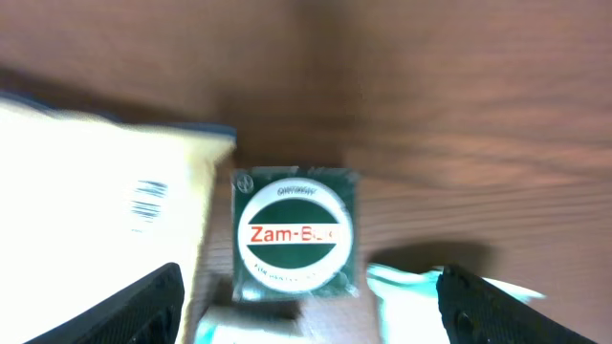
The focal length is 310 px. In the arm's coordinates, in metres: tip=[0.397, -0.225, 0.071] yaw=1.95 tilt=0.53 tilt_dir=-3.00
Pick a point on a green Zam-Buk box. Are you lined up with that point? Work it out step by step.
Green Zam-Buk box: at (294, 234)
Spot straight below the gripper: (291, 251)
Error right in the picture ≈ 0.001 m
Error up in the picture ≈ 0.008 m
Picture right, in the arm's axes = (cos(yaw), sin(yaw)) = (cos(1.95), sin(1.95)) = (-0.370, 0.929)
Picture up, in the arm's axes = (-sin(yaw), cos(yaw)) = (-0.929, -0.370)
Move = error right · picture right + error up · picture up = 0.001 · (-0.370, 0.929) + 0.008 · (-0.929, -0.370) = (-0.008, -0.002) m
Target = tip + move = (0.397, -0.225) + (-0.008, -0.002) = (0.389, -0.227) m
Length of the move = √((-0.008)² + (-0.002)²) = 0.008 m
Lined up (within 0.02 m)? 0.008 < 0.02, so yes
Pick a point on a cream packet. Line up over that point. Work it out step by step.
Cream packet: at (96, 210)
Spot straight below the gripper: (291, 251)
Error right in the picture ≈ -0.079 m
Error up in the picture ≈ 0.020 m
Picture right, in the arm's axes = (cos(yaw), sin(yaw)) = (cos(1.95), sin(1.95)) = (-0.370, 0.929)
Picture up, in the arm's axes = (-sin(yaw), cos(yaw)) = (-0.929, -0.370)
Move = error right · picture right + error up · picture up = -0.079 · (-0.370, 0.929) + 0.020 · (-0.929, -0.370) = (0.011, -0.081) m
Target = tip + move = (0.397, -0.225) + (0.011, -0.081) = (0.408, -0.306) m
Length of the move = √(0.011² + (-0.081)²) = 0.082 m
Lined up before the move (within 0.02 m)? 0.082 ≥ 0.02, so no
